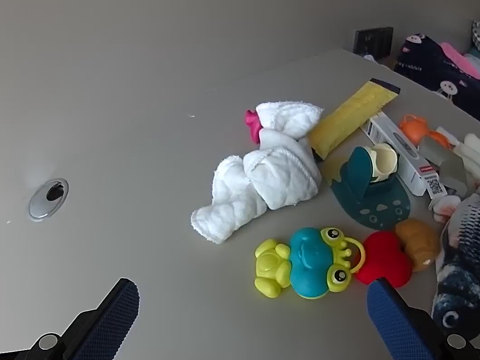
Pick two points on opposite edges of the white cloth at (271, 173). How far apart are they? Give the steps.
Physical span ≈ 14.2 cm
Opposite edges: (216, 243), (321, 112)
Apparent span = √((321 - 216)² + (243 - 112)²) = 168 px
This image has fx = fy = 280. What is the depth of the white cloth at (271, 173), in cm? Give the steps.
Depth = focal length · physical span / apparent span = 280 · 14.2 / 168 = 23.7 cm
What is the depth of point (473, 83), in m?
0.47
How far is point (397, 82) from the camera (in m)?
0.42
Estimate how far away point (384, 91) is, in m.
0.30
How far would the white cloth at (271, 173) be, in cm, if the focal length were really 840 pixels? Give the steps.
Depth = focal length · physical span / apparent span = 840 · 14.2 / 168 = 71.0 cm
